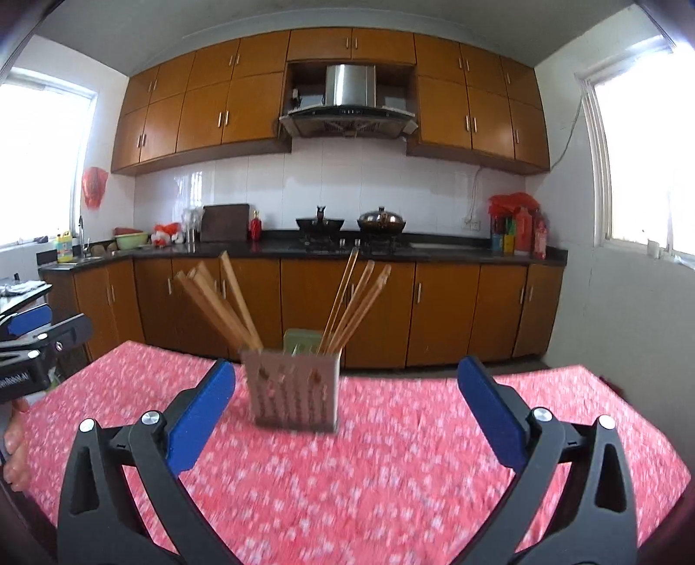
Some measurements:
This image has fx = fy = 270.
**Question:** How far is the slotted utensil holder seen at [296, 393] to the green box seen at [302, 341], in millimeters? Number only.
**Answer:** 76

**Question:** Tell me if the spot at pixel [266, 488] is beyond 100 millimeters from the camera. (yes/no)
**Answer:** Yes

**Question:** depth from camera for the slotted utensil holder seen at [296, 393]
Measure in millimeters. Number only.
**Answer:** 337

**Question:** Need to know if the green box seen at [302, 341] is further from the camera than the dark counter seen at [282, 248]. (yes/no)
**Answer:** No

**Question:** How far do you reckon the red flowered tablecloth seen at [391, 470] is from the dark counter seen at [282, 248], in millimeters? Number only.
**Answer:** 1408

